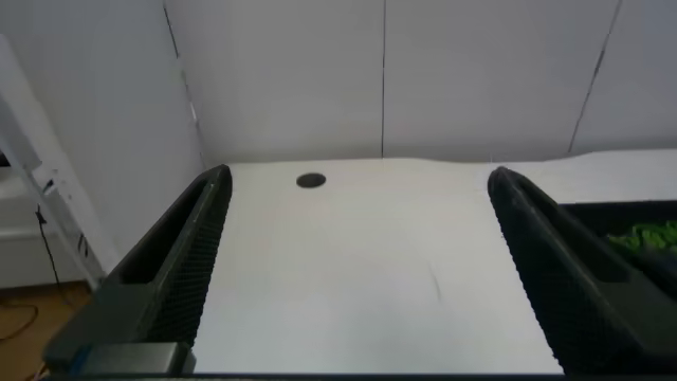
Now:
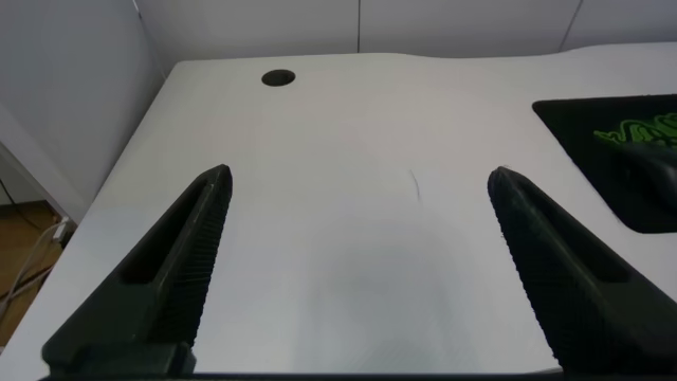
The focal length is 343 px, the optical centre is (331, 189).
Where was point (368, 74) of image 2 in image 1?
[391, 178]
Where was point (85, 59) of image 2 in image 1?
[156, 170]
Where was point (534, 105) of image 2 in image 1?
hidden
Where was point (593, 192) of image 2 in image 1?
hidden
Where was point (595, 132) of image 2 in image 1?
[608, 236]
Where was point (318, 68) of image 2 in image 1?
[346, 171]
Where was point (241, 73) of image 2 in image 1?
[279, 176]
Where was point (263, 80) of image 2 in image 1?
[298, 182]
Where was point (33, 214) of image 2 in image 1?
[71, 293]
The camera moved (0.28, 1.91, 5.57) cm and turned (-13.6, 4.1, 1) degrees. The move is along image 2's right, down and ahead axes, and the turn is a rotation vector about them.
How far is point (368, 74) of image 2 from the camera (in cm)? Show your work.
In image 1: (391, 178)
Lens distortion: small
Without the rotation = (391, 178) rotated by (13.6, -4.1, -1) degrees = (367, 94)
Shift in y = 94 − 74 = 20 px
Pixels from centre = 94 − 189 = -95 px
Depth = (focal length × move down − pixels from centre × move ahead) / shift = (343 × 1.91 − (-95) × 5.57) / 20 = (655.13 − (-529.15)) / 20 = 1184.28 / 20 = 59.2 cm
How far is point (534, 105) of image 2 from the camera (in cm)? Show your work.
In image 1: hidden, so can't triangulate
Estimated depth ≈ 51.9 cm
